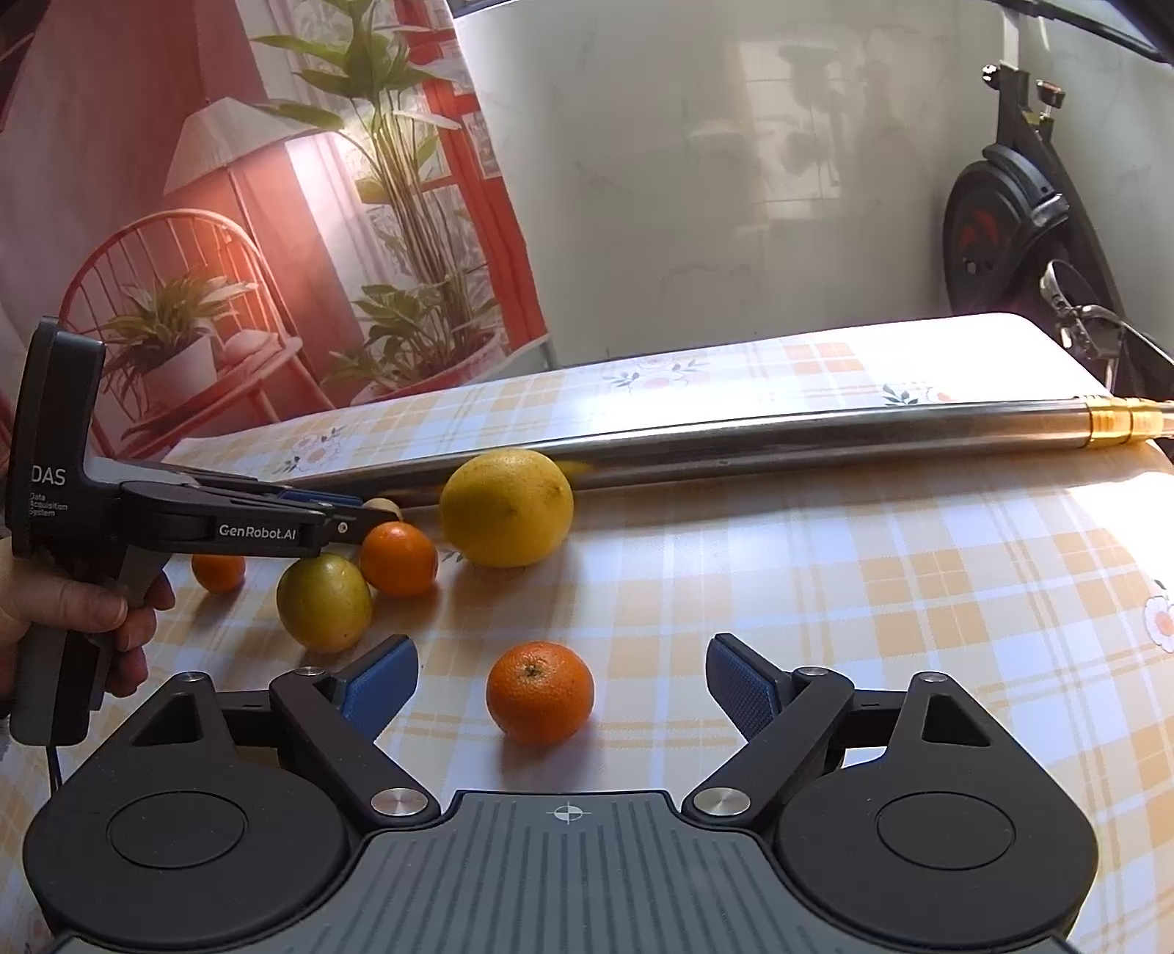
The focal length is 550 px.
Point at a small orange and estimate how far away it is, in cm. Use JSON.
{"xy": [540, 690], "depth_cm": 17.4}
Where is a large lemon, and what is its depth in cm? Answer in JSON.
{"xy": [507, 505], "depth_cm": 22.7}
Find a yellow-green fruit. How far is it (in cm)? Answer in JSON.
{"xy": [323, 597], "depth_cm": 22.6}
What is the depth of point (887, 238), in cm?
105.1
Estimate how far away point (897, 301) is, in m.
1.151
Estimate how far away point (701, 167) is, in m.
1.041
